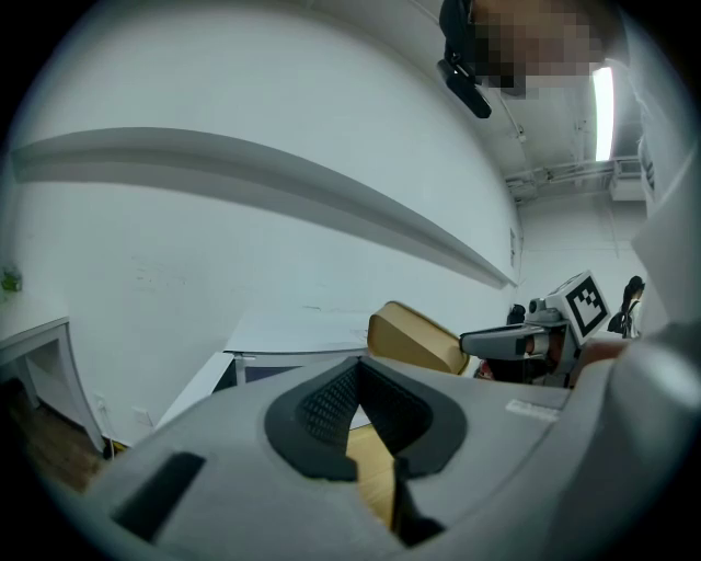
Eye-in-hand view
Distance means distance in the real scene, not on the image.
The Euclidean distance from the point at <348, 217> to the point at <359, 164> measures 23.2 cm.
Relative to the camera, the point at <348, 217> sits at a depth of 72.7 cm.
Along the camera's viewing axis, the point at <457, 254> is 119.1 cm out.
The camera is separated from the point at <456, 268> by 119.1 cm.
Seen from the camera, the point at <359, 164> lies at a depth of 57.2 cm.
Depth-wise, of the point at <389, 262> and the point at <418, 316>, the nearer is the point at <418, 316>.
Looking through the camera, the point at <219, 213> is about 48.2 cm away.
